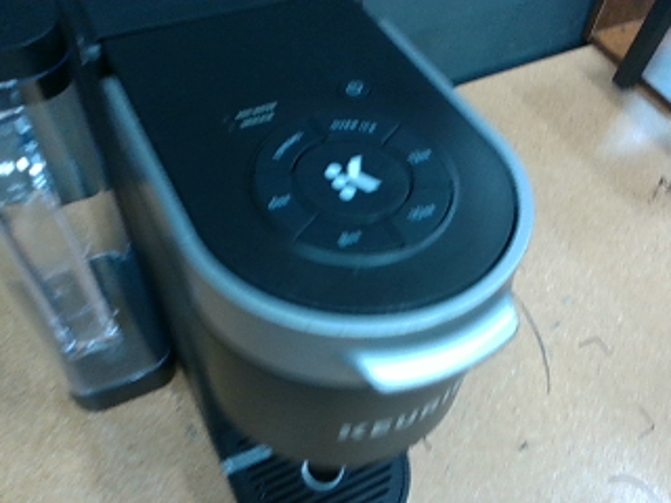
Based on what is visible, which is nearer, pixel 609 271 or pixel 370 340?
pixel 370 340

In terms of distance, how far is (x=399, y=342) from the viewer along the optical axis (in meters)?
0.18

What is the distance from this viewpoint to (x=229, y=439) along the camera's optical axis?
0.44 meters

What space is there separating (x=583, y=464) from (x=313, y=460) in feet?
0.98

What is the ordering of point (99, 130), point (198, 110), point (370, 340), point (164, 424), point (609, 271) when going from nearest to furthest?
point (370, 340) → point (198, 110) → point (99, 130) → point (164, 424) → point (609, 271)

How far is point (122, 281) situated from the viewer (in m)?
0.39

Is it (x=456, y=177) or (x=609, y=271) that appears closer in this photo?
(x=456, y=177)

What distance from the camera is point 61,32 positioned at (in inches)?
10.15

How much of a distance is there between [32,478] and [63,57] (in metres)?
0.31

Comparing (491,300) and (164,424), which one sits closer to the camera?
(491,300)

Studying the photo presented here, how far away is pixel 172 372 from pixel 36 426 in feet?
0.33

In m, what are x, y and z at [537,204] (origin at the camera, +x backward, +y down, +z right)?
(-0.635, -0.046, 0.189)

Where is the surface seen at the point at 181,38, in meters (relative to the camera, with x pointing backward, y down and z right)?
(-0.253, -0.083, -0.064)

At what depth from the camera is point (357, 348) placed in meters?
0.18

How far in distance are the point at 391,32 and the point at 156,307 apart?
0.25 metres

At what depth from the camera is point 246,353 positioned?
0.671 feet

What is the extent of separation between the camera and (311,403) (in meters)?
0.22

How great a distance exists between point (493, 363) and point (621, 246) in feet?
0.62

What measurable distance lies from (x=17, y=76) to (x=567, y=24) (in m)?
0.70

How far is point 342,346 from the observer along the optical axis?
0.595ft

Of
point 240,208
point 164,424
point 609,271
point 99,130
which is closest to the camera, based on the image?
point 240,208

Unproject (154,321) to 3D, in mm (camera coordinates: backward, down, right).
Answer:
(-434, 48, -129)

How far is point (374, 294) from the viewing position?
184mm
